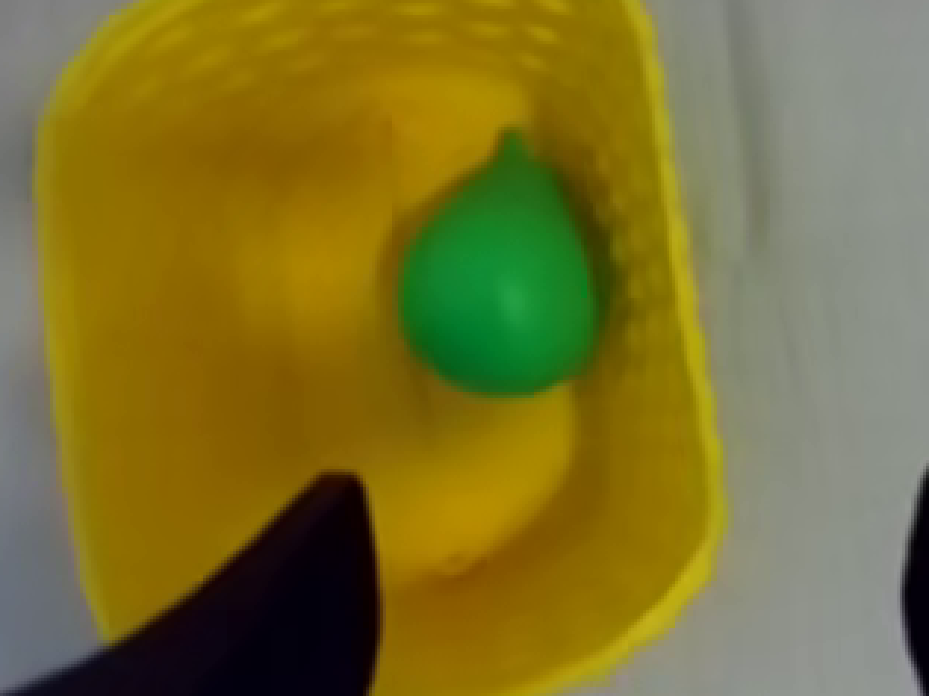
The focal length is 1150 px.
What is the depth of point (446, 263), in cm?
36.3
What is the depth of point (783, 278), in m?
0.429
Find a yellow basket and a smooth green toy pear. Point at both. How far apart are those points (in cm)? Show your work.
Yellow basket: pixel (302, 87), depth ≈ 40.5 cm
Smooth green toy pear: pixel (499, 302), depth ≈ 36.3 cm
Offset in the image plane ≈ 11.2 cm
Depth offset = 40.5 - 36.3 = 4.2 cm
Straight-line distance = √(offset in the image plane² + depth offset²) = √(11.2² + 4.2²) = 12.0 cm
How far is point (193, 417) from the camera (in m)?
0.373
